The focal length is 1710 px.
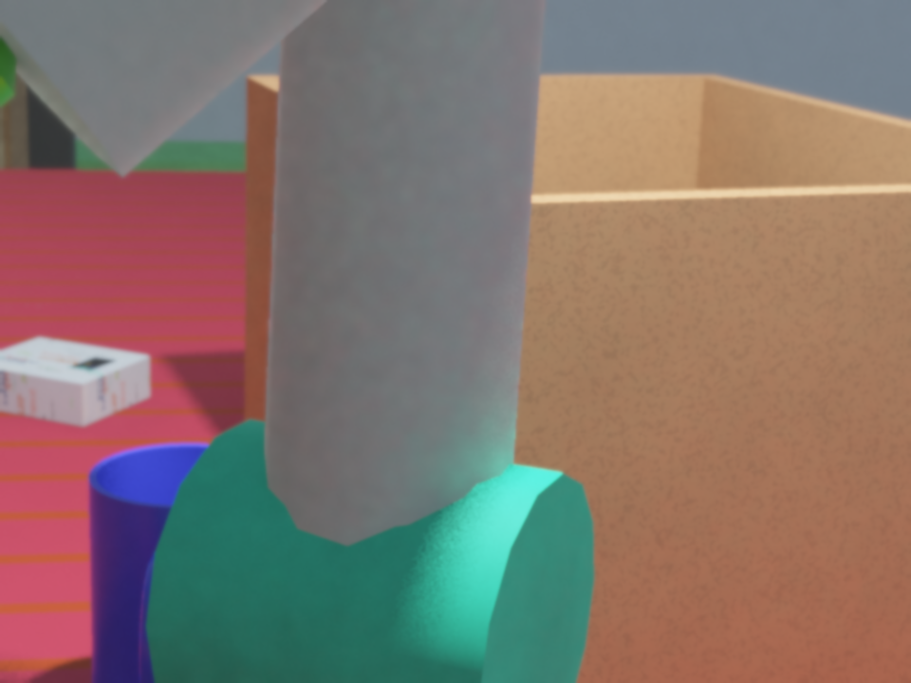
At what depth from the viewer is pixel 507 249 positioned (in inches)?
19.81

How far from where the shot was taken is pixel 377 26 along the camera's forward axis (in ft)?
1.554

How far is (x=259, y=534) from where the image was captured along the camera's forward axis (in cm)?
51.4

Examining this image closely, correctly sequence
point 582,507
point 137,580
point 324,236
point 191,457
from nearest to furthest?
point 324,236, point 582,507, point 137,580, point 191,457

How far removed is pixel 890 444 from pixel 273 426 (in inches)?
11.70

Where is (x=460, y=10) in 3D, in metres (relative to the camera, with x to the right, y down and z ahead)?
(0.001, -0.092, 0.475)

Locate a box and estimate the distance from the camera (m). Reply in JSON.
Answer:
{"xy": [70, 381], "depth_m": 1.046}

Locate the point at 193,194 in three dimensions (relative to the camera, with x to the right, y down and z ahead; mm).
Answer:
(-279, -156, 1824)

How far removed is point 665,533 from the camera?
0.675 m

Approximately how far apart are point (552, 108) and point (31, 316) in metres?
0.485

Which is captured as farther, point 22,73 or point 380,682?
point 380,682

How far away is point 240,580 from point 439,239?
11.9 cm

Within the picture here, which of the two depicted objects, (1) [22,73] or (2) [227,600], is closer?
(1) [22,73]

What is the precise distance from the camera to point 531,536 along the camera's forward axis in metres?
0.506

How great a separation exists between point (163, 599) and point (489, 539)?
0.104 m

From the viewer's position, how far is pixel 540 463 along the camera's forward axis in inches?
25.49

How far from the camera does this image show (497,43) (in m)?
0.483

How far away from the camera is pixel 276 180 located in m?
0.516
